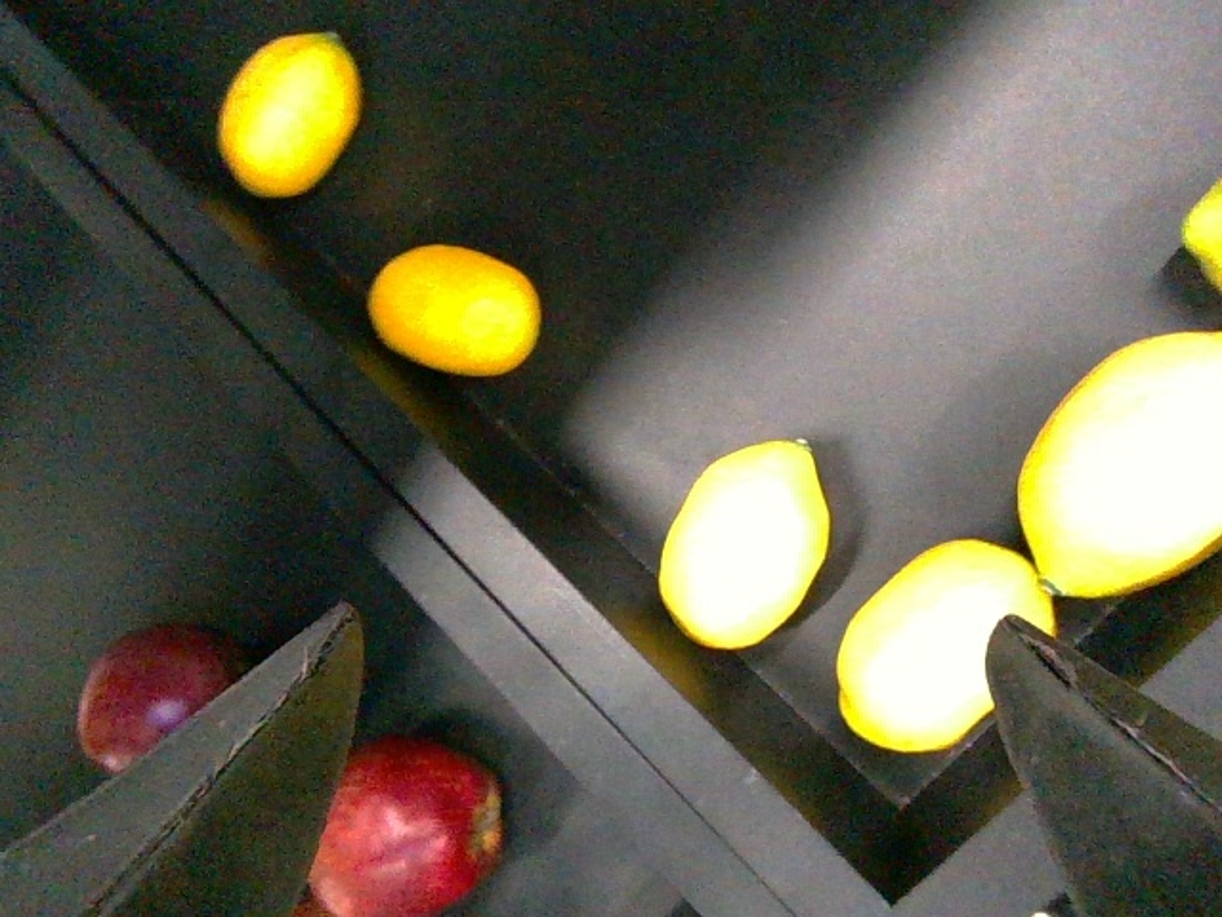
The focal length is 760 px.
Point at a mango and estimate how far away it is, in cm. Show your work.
Location: (455, 310)
Edges: (373, 282), (538, 337)
Size in the image = √((538 - 373)² + (337 - 282)²) = 174 px
True size ≈ 7.9 cm
Distance = focal length · true size / size in the image = 760 · 7.9 / 174 = 34.5 cm
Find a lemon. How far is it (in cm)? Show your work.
Location: (743, 543)
Edges: (693, 641), (804, 440)
Size in the image = √((804 - 693)² + (641 - 440)²) = 230 px
True size ≈ 8.5 cm
Distance = focal length · true size / size in the image = 760 · 8.5 / 230 = 28.1 cm
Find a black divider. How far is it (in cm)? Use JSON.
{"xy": [516, 575], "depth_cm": 28.1}
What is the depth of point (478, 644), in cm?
29.0
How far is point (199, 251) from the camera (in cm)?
35.9
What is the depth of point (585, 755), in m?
0.269
